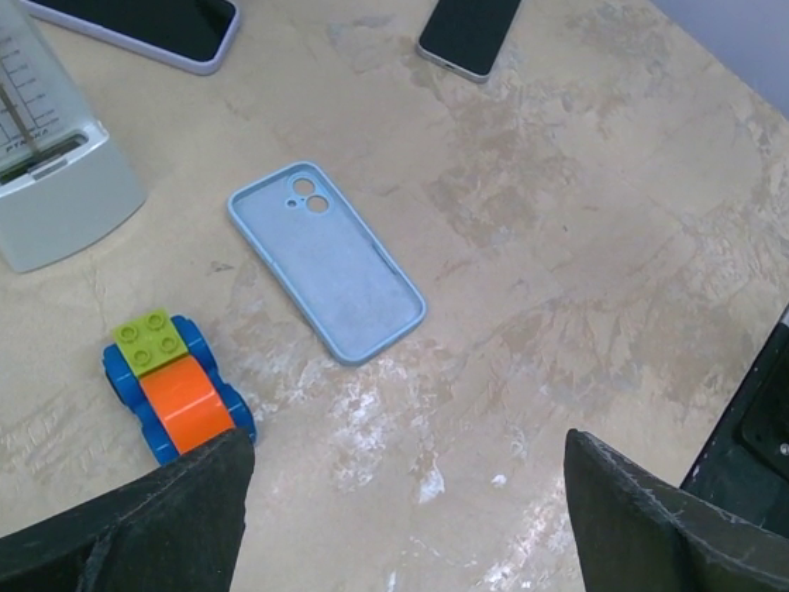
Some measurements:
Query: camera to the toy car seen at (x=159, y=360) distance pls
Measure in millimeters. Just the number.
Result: 341
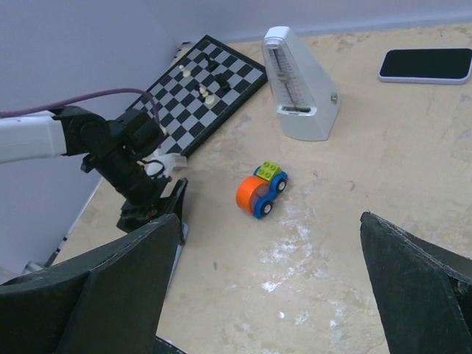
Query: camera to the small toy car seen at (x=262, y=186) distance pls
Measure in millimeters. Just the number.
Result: 544
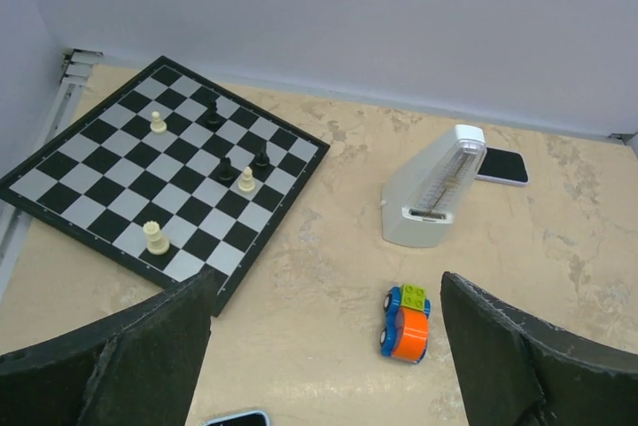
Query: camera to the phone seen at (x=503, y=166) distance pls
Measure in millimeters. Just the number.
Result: 715
